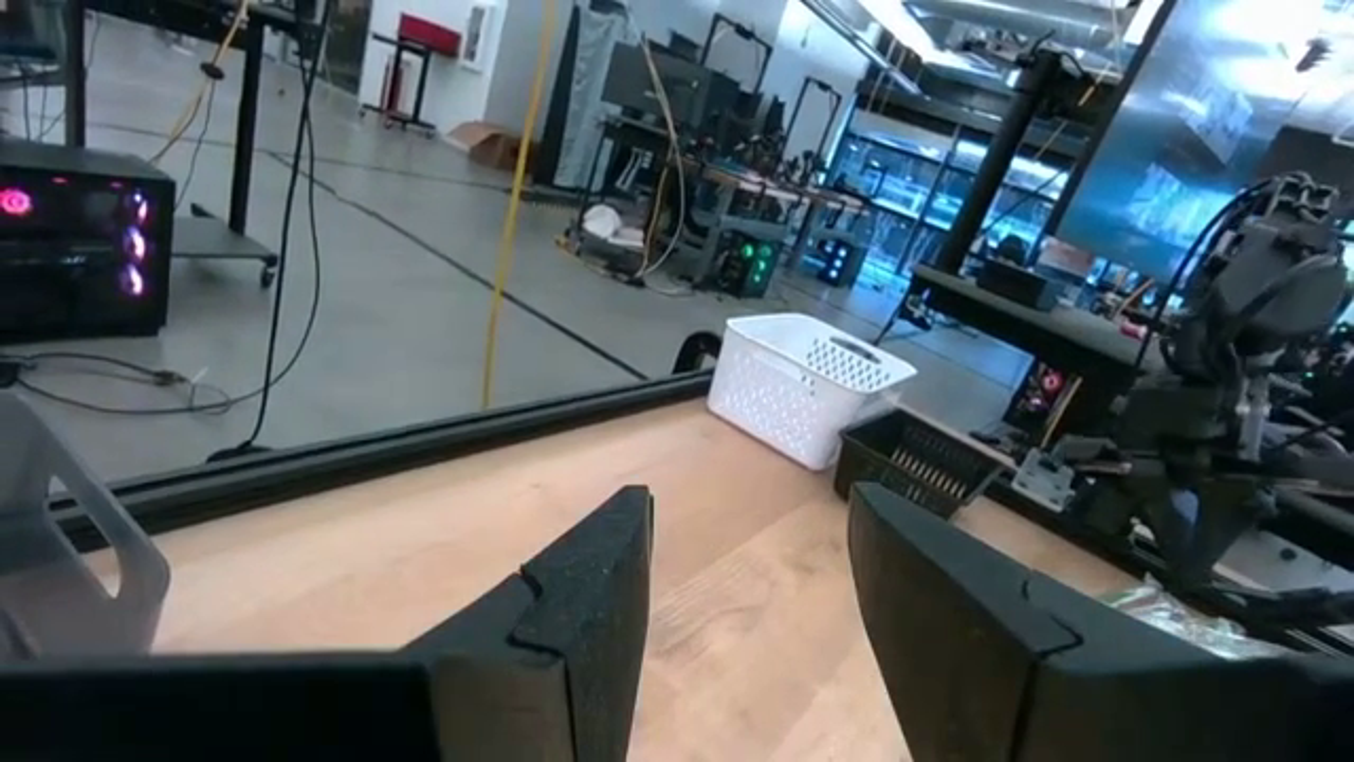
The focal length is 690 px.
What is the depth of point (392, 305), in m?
2.844
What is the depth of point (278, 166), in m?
3.724
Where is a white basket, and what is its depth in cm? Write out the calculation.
Location: (800, 379)
Edges: (721, 349), (860, 416)
Span in pixels = sqrt((860 - 721)^2 + (416 - 349)^2) = 154 px
Actual span: about 13.5 cm
Distance from the camera = focal length * actual span / span in pixels = 690 * 13.5 / 154 = 60.5 cm
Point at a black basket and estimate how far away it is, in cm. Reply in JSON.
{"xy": [910, 443], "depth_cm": 66.6}
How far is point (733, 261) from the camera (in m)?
5.037
